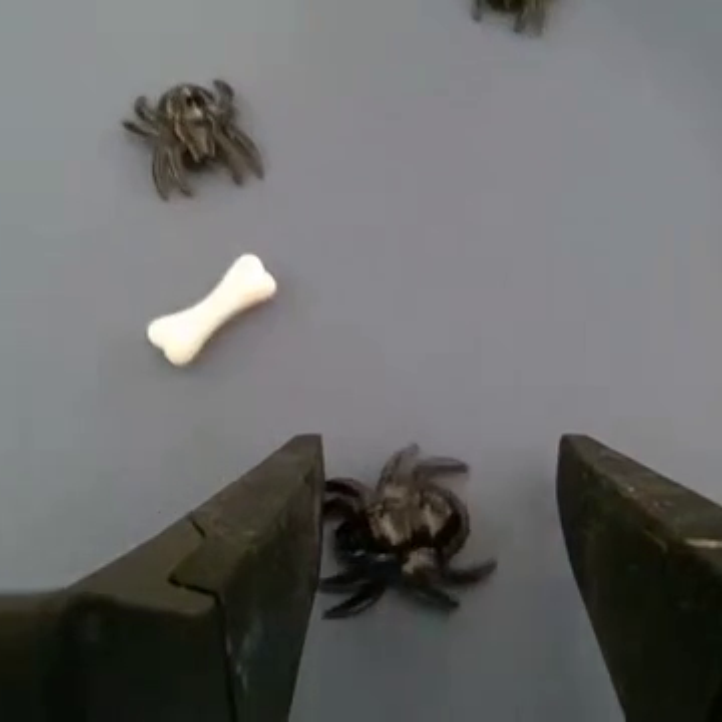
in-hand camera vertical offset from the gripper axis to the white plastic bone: up: 2 cm
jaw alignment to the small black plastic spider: left: 1 cm / down: 1 cm
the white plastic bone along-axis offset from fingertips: 2 cm
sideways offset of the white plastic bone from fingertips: left: 4 cm
